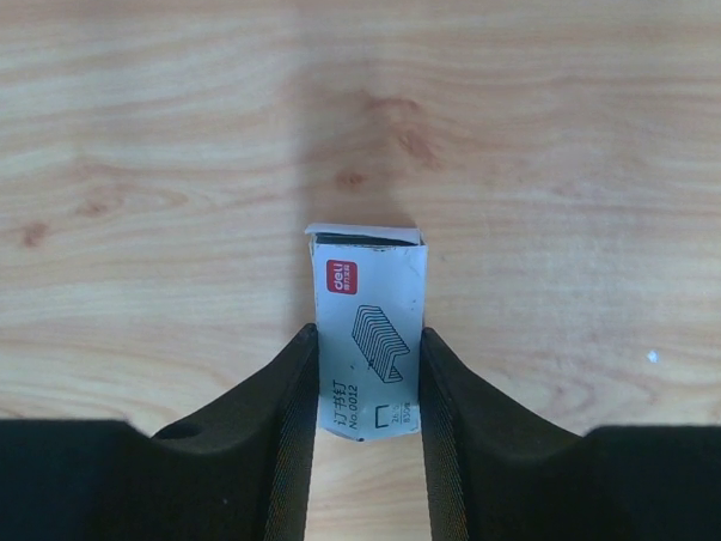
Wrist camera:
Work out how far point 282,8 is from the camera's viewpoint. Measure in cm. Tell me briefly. 13.0 cm or so.
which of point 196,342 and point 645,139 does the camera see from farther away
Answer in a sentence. Point 196,342 is farther.
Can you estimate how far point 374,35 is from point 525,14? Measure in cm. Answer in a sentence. My estimate is 3.7 cm.
